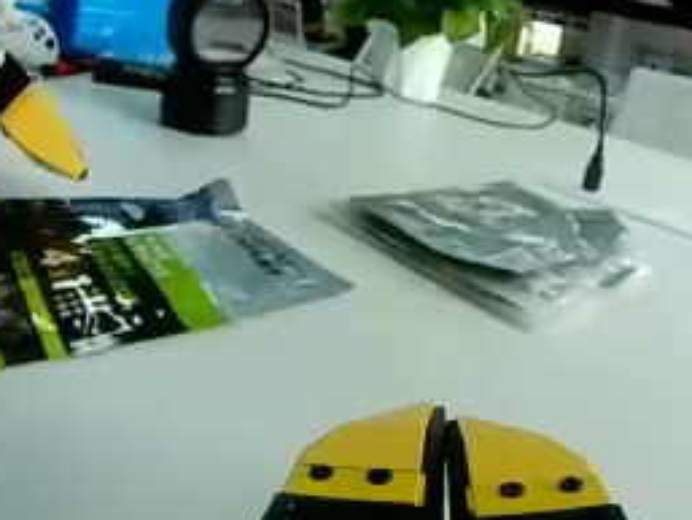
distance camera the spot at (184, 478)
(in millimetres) 136 mm.
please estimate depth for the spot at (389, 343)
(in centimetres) 21.4 cm.
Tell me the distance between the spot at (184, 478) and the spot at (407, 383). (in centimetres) 8.4 cm.
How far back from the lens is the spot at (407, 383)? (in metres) 0.189 m.
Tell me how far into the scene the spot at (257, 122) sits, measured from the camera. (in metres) 0.547 m.
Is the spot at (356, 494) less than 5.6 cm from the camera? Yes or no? No.
